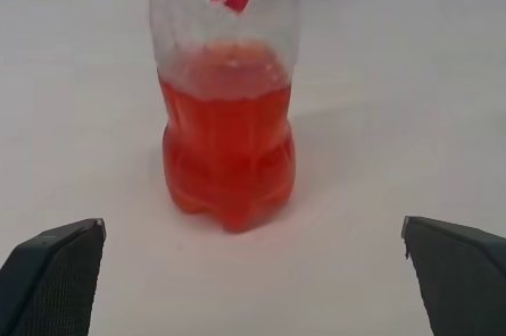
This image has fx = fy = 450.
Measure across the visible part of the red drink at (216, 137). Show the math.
Actual size ~ 5.6 cm
Endpoints: (164, 140), (290, 134)
Apparent size = sqrt((290 - 164)**2 + (140 - 134)**2) = 126 px
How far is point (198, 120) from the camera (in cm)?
17.9
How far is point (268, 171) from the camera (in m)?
0.195
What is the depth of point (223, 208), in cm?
19.8
